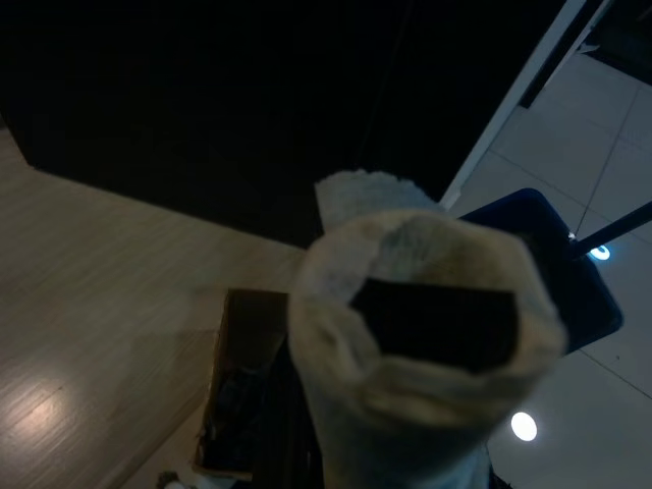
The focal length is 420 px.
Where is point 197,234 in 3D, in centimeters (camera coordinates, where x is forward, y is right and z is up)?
(90.9, -29.3, 1.5)

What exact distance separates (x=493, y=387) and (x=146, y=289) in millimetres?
860

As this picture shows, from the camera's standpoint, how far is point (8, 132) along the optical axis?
0.95 metres

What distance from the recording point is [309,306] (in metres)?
0.07

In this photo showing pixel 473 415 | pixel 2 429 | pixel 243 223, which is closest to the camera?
pixel 473 415

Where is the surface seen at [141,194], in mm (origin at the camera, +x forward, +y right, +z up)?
(941, -431, 107)

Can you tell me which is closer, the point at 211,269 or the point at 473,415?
the point at 473,415

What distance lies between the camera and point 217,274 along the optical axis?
870 mm

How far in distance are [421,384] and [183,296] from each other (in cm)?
82.9

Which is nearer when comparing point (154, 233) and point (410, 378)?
point (410, 378)

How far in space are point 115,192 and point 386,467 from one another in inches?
39.59

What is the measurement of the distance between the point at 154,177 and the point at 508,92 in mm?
709

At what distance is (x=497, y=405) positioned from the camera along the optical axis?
0.219ft

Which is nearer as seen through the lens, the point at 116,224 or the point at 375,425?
the point at 375,425

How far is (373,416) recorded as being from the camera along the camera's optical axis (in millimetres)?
69

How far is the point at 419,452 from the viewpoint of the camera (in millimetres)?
73

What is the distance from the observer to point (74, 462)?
66.2cm

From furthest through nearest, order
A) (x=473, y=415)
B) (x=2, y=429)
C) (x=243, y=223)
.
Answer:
(x=243, y=223), (x=2, y=429), (x=473, y=415)

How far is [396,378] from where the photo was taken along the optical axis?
6.9 cm

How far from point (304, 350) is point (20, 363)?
2.843 feet

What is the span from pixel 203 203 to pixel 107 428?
47.0 centimetres

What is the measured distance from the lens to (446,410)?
0.219ft

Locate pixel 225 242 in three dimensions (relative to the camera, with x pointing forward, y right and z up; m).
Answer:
(0.913, -0.232, -0.003)
